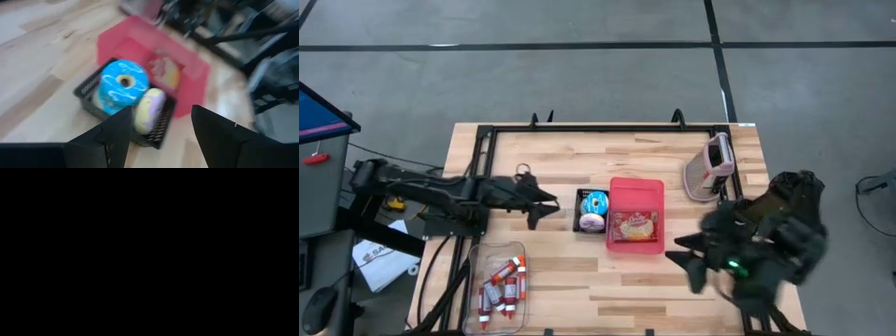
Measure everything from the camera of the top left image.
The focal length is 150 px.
[request] Along the approach vector, what's the offset from the TCP to the donuts at <122, 86>? Give it in millimeters. Format: JSON
[reply] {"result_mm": 129}
[request] can u tell if the donuts at <122, 86> is left or right of gripper
Format: JSON
[reply] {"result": "left"}
